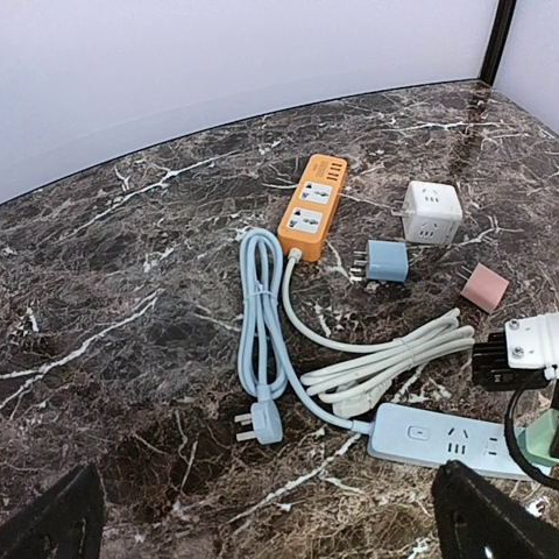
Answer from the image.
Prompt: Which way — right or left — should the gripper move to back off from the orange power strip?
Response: left

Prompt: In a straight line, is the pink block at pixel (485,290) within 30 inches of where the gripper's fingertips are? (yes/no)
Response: yes

